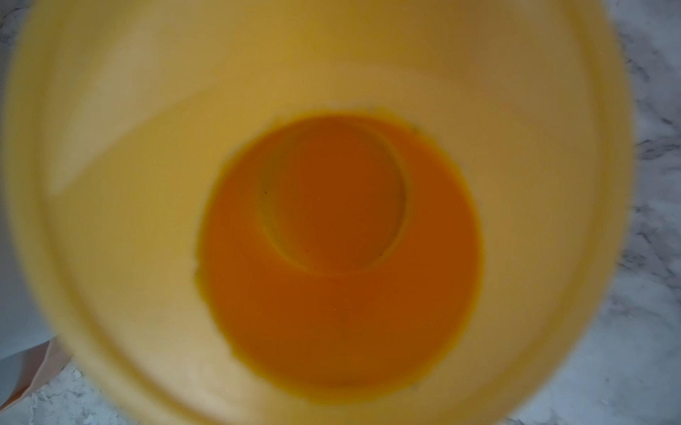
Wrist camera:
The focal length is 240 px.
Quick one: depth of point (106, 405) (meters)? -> Approx. 0.166 meters.
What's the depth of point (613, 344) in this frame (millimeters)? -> Approx. 132 millimeters.
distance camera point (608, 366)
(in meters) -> Approx. 0.131 meters.
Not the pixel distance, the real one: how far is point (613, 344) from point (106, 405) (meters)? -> Approx. 0.322 meters.
